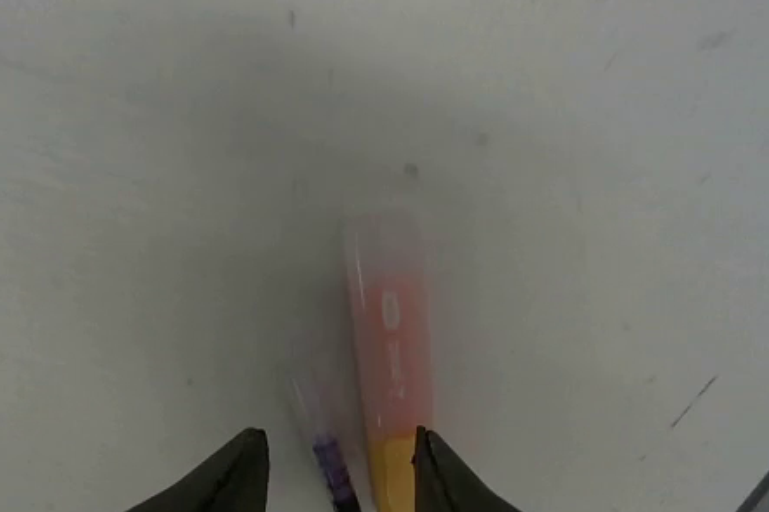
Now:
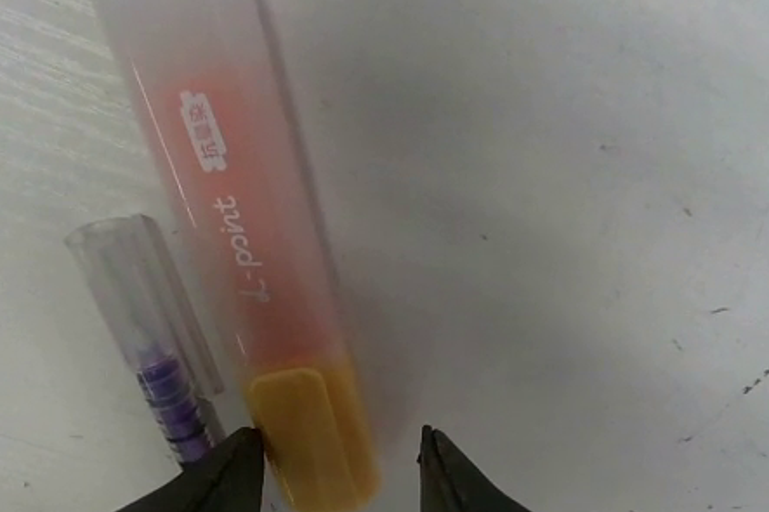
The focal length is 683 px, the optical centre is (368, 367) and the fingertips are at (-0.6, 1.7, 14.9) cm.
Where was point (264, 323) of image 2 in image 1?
[398, 411]
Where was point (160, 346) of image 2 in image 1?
[329, 431]
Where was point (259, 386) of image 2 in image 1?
[388, 448]
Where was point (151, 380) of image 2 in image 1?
[322, 451]
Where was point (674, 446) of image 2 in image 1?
[634, 464]
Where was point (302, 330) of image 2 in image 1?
[416, 412]
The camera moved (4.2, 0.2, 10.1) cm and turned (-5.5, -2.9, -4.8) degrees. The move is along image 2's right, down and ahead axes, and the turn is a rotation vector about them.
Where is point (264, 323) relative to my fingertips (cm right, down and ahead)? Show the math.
Match in image 1: (398, 411)
Lens distortion: small
Without the rotation = (398, 411) rotated by (5.5, 2.9, 4.8) degrees = (432, 349)
Shift in x = 432 - 264 = 168 px
Pixels from centre = 432 - 368 = 64 px
Depth = (focal length * move right - pixels from centre * move ahead) / shift = (683 * 4.2 - 64 * 10.1) / 168 = (2868.6 - 646.4) / 168 = 2222.2 / 168 = 13.2 cm
Right of the camera = (x - centre x) * depth / focal length = (264 - 368) * 13.2 / 683 = -2.0 cm
Down from the camera = (y - centre y) * depth / focal length = (323 - 367) * 13.2 / 683 = -0.9 cm
From the fingertips = (right, down, depth) - fingertips = (-2.0, -0.9, 13.2) - (-0.6, 1.7, 14.9) = (-1.4, -2.6, -1.7) cm
Between the fingers? no
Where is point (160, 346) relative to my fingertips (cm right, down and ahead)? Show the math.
Match in image 1: (329, 431)
Lens distortion: small
Without the rotation = (329, 431) rotated by (5.5, 2.9, 4.8) degrees = (361, 363)
Shift in x = 361 - 160 = 201 px
Pixels from centre = 361 - 368 = -7 px
Depth = (focal length * move right - pixels from centre * move ahead) / shift = (683 * 4.2 - (-7) * 10.1) / 201 = (2868.6 - (-70.7)) / 201 = 2939.3 / 201 = 14.6 cm
Right of the camera = (x - centre x) * depth / focal length = (160 - 368) * 14.6 / 683 = -4.4 cm
Down from the camera = (y - centre y) * depth / focal length = (346 - 367) * 14.6 / 683 = -0.4 cm
From the fingertips = (right, down, depth) - fingertips = (-4.4, -0.4, 14.6) - (-0.6, 1.7, 14.9) = (-3.8, -2.1, -0.3) cm
Between the fingers? maybe
